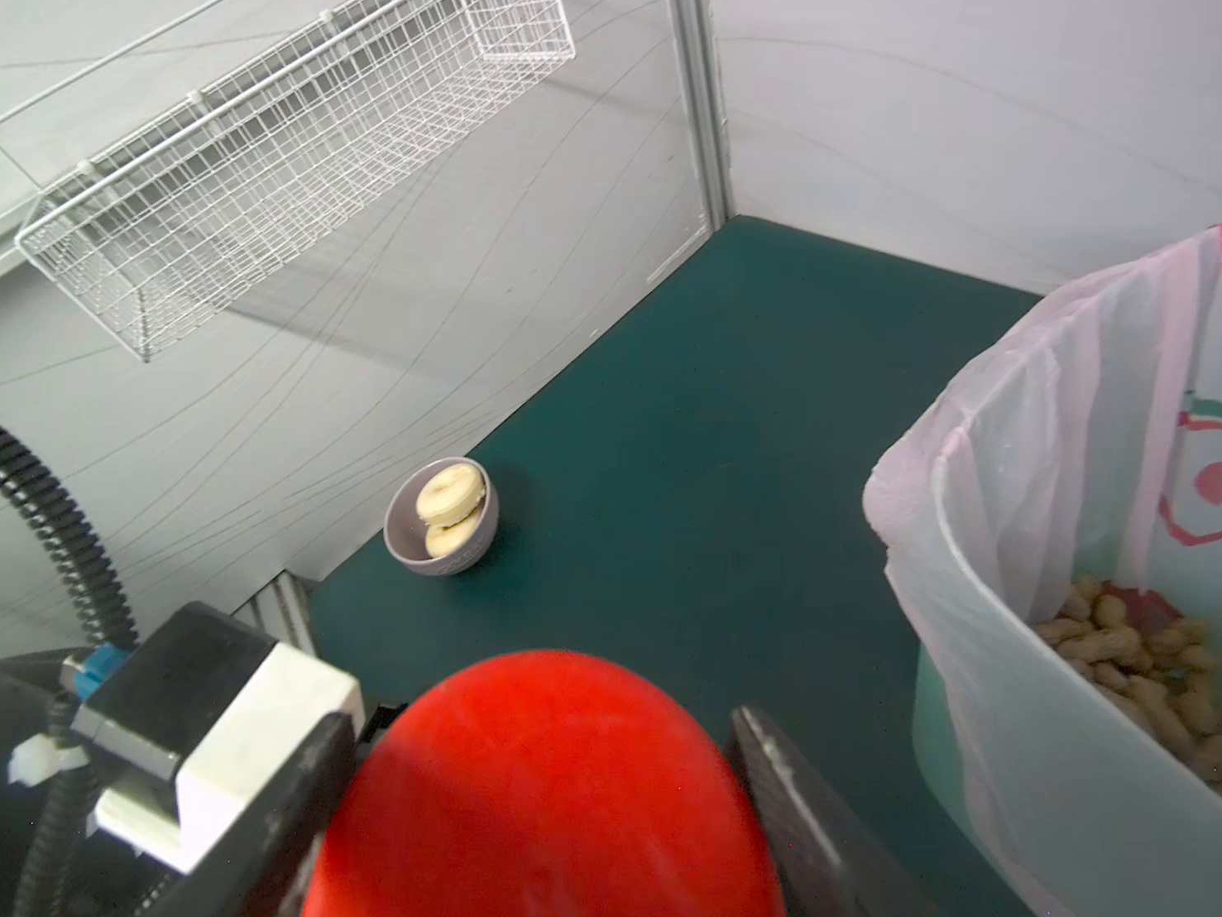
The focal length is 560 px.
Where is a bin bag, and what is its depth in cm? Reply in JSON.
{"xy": [1139, 677], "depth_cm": 27.3}
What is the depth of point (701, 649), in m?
0.442
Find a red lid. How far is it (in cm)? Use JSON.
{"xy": [539, 788], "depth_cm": 7.9}
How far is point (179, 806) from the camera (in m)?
0.110
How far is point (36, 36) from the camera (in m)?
0.376
